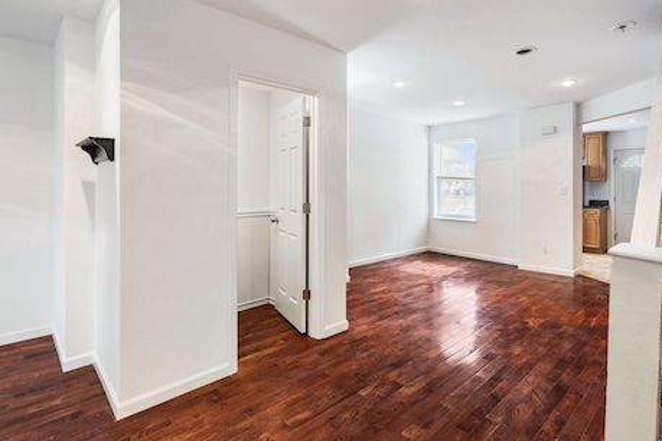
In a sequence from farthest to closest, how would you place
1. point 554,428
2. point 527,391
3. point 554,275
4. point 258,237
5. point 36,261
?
point 554,275 > point 258,237 > point 36,261 > point 527,391 > point 554,428

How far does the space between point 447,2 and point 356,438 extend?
2.71 metres

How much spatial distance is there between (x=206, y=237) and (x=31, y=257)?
74.7 inches

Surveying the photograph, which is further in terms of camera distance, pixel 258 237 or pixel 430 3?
pixel 258 237

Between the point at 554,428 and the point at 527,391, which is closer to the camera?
the point at 554,428

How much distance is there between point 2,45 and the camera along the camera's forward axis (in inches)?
110

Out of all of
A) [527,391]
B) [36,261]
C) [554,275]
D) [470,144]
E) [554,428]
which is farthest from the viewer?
[470,144]

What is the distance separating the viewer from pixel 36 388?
95.8 inches

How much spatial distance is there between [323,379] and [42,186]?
2885 mm

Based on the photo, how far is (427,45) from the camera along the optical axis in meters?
2.83

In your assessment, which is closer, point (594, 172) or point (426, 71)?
point (426, 71)

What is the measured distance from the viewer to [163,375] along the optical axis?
2.26 meters

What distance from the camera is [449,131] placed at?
251 inches

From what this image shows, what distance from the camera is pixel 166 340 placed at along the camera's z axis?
2244 millimetres

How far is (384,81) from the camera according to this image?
12.7 feet

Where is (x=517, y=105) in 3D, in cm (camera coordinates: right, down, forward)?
(289, -179, 494)

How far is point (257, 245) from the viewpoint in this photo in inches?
155

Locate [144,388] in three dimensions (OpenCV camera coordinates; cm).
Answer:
(-110, 98, 219)

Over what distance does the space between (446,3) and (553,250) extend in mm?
4337

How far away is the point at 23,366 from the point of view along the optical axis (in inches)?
106

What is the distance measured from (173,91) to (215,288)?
133 centimetres

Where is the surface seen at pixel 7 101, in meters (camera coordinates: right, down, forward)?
(-2.67, -1.01, 2.86)

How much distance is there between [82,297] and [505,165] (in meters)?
5.87
